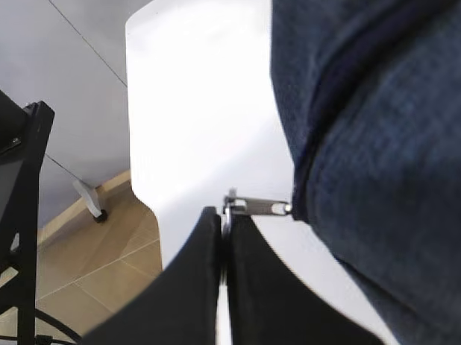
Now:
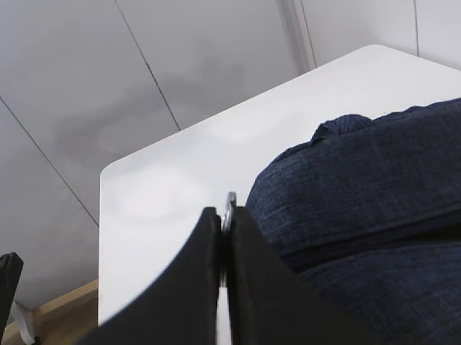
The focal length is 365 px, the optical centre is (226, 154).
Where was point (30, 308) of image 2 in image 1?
[94, 186]
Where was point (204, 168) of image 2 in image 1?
[237, 1]
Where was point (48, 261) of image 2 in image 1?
[100, 142]
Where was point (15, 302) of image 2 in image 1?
[78, 180]
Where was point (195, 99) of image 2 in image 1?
out of view
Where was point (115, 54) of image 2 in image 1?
out of view
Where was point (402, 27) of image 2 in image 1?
out of view
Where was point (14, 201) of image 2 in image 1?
[56, 83]
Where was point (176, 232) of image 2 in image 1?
[207, 69]
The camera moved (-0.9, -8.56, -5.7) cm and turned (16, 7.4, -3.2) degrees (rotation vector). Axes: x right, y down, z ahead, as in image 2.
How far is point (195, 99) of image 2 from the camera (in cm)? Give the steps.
In image 1: out of view, so can't triangulate
Depth by eye ≈ 113.7 cm
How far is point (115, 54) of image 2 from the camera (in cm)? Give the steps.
In image 1: out of view, so can't triangulate
Depth by eye ≈ 100.9 cm
